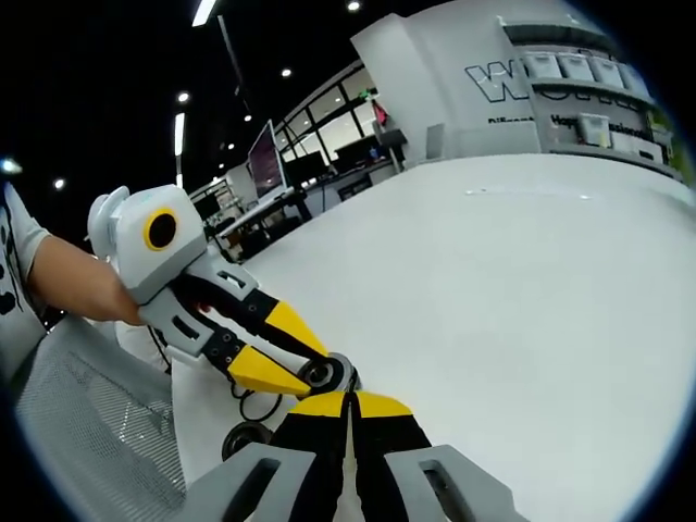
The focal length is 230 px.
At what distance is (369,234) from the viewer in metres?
0.387

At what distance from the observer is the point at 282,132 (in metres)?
3.951

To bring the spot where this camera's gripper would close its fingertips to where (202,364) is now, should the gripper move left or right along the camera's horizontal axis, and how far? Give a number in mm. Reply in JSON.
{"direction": "left", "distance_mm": 93}

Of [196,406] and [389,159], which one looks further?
[389,159]

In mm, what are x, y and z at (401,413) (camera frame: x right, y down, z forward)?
(21, 55, 80)

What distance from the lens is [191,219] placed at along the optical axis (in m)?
0.114

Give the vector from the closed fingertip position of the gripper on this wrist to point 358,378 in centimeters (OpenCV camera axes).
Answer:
(0.1, 0.4, 1.6)

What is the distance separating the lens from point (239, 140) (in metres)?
3.652

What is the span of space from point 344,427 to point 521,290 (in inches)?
6.54

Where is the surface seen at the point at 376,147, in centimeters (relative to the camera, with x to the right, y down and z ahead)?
(31.9, -156.4, 242.2)

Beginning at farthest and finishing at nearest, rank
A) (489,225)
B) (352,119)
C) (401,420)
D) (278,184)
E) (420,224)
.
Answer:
1. (352,119)
2. (278,184)
3. (420,224)
4. (489,225)
5. (401,420)

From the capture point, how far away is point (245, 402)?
0.519ft

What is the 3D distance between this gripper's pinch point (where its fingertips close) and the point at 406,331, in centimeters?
6.3

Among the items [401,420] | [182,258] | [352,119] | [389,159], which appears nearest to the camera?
[401,420]

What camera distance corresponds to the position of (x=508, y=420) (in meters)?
0.081

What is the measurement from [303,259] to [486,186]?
407 mm

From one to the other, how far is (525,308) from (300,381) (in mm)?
165

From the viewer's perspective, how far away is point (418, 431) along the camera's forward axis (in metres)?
0.068

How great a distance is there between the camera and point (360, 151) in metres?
2.758

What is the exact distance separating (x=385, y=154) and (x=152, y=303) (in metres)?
2.716

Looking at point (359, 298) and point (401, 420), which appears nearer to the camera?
point (401, 420)

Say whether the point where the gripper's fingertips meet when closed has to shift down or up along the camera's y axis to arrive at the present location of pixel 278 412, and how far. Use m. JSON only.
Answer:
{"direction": "down", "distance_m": 0.036}

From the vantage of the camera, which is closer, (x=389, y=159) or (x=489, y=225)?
(x=489, y=225)

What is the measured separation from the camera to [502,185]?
14.92 inches

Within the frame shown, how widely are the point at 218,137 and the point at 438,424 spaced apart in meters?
4.600

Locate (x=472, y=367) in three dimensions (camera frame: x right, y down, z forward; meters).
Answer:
(0.075, 0.054, 0.119)

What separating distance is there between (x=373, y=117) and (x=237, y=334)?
3717 mm
